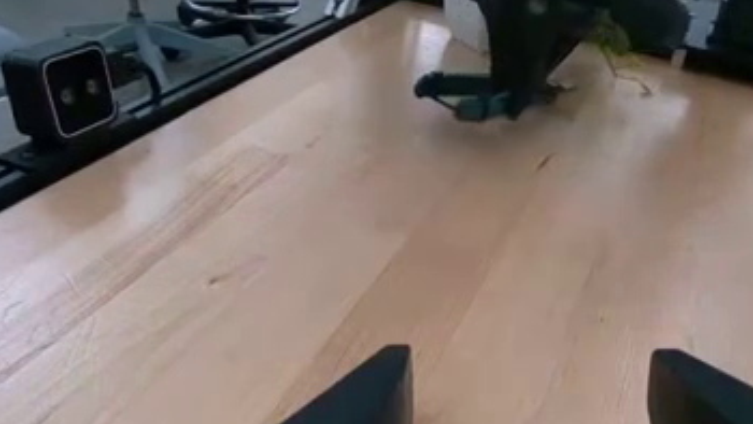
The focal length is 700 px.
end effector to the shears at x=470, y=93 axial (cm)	40.2
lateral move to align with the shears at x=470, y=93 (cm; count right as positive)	-1.6
